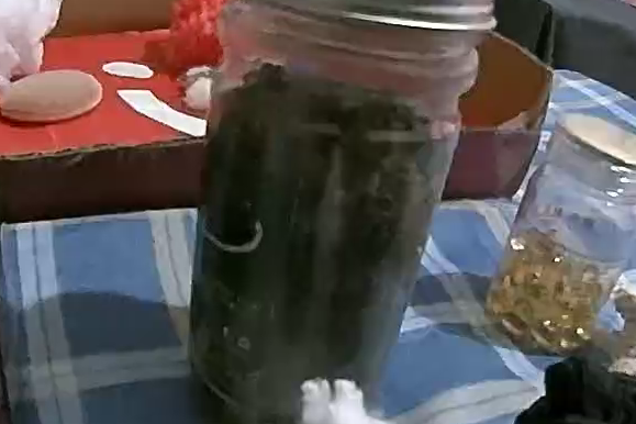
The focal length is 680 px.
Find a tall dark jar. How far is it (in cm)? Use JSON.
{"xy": [353, 35], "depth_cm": 11.6}
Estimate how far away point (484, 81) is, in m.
0.332
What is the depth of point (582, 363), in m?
0.147
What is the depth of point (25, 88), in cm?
30.5
